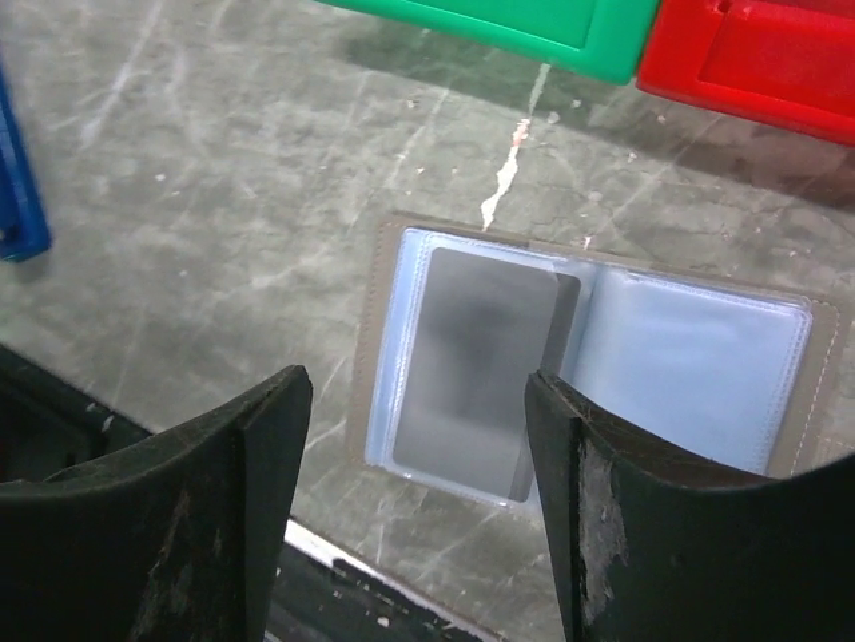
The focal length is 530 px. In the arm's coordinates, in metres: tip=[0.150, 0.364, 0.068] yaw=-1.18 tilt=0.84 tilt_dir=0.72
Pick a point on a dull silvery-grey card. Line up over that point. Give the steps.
Dull silvery-grey card: at (474, 375)
Where the gripper would land: (477, 348)
Error right in the picture ≈ -0.001 m
Error up in the picture ≈ -0.010 m
Picture right, in the arm's axes = (cos(yaw), sin(yaw)) = (cos(-1.18), sin(-1.18)) = (0.381, -0.925)
Picture up, in the arm's axes = (-sin(yaw), cos(yaw)) = (0.925, 0.381)
Move = error right × picture right + error up × picture up = -0.001 × (0.381, -0.925) + (-0.010) × (0.925, 0.381) = (-0.010, -0.003) m
Goal = tip + move = (0.150, 0.364) + (-0.010, -0.003) = (0.140, 0.361) m
Distance to move = √((-0.010)² + (-0.003)²) = 0.010 m
Already lined up (within 0.02 m)? 0.010 < 0.02, so yes
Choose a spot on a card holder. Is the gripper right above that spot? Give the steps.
Card holder: at (695, 368)
Where the gripper would land: (477, 348)
Error right in the picture ≈ 0.076 m
Error up in the picture ≈ -0.003 m
Picture right, in the arm's axes = (cos(yaw), sin(yaw)) = (cos(-1.18), sin(-1.18)) = (0.381, -0.925)
Picture up, in the arm's axes = (-sin(yaw), cos(yaw)) = (0.925, 0.381)
Move = error right × picture right + error up × picture up = 0.076 × (0.381, -0.925) + (-0.003) × (0.925, 0.381) = (0.026, -0.071) m
Goal = tip + move = (0.150, 0.364) + (0.026, -0.071) = (0.176, 0.293) m
Distance to move = √(0.026² + (-0.071)²) = 0.076 m
Lined up (within 0.02 m)? 0.076 ≥ 0.02, so no
